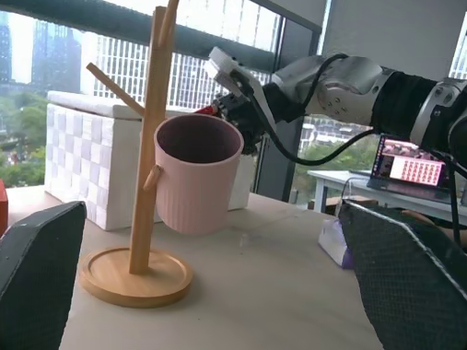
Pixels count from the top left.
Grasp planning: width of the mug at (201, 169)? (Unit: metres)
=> 0.071 m.
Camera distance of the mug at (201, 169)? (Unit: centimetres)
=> 32.1 cm.
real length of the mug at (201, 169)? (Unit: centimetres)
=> 12.1 cm.
